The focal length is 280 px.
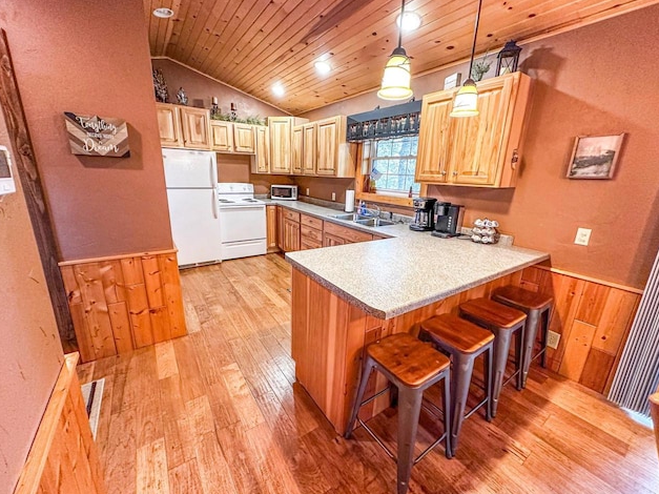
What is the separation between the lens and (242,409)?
1.76m

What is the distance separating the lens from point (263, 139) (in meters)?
4.75

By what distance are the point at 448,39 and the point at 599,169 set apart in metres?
1.48

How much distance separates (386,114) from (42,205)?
10.3 ft

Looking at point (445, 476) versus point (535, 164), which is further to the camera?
point (535, 164)

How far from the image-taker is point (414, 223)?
2905 millimetres

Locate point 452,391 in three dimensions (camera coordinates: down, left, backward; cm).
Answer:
(78, -66, -151)

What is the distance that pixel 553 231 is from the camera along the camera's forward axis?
2.11m

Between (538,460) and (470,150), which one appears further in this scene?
(470,150)

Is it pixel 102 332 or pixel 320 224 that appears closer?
pixel 102 332

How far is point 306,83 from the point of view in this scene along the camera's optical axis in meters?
3.75

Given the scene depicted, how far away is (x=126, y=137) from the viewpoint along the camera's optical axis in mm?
1905

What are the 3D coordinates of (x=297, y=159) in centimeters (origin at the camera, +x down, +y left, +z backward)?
(-148, 53, -465)

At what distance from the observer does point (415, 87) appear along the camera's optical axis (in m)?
2.96

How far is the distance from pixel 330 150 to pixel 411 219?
5.15 feet

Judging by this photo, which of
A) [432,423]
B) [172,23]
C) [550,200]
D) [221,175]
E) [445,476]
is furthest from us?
[221,175]

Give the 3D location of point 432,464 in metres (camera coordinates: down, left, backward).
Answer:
(1.15, -0.54, -1.48)

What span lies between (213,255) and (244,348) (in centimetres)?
226

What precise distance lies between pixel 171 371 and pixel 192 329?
22.2 inches

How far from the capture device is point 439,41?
7.51 feet

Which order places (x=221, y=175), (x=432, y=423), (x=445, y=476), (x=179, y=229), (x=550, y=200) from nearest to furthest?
(x=445, y=476) < (x=432, y=423) < (x=550, y=200) < (x=179, y=229) < (x=221, y=175)

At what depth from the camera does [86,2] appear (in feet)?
5.59

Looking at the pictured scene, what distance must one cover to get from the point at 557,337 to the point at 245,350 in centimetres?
247
